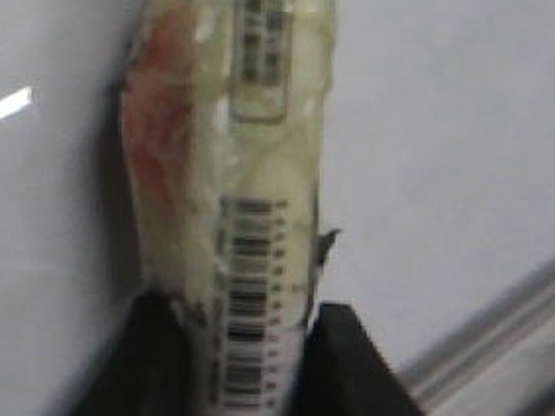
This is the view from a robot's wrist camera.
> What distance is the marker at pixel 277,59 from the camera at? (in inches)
3.7 inches
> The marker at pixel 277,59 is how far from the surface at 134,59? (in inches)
0.9 inches
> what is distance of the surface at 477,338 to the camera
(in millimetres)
169 millimetres
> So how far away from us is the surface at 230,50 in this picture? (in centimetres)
9.4 centimetres
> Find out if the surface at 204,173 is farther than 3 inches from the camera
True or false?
true
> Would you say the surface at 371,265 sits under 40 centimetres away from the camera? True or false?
true
